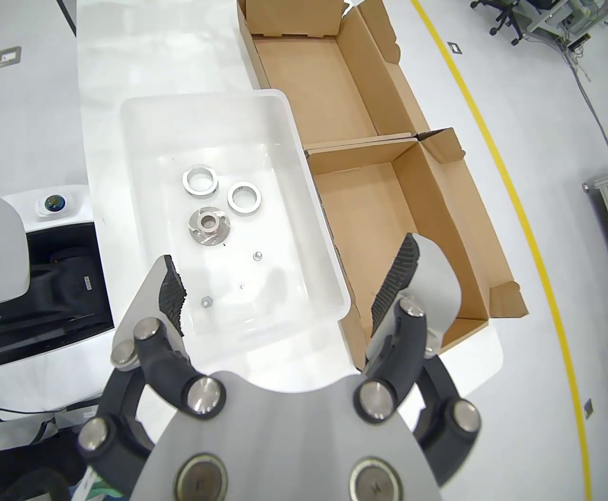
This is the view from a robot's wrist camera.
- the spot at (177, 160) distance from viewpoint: 34.2 cm
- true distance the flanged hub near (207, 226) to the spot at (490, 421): 182.3 cm
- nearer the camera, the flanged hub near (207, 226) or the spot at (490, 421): The flanged hub near (207, 226)
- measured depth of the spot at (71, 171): 86.5 cm
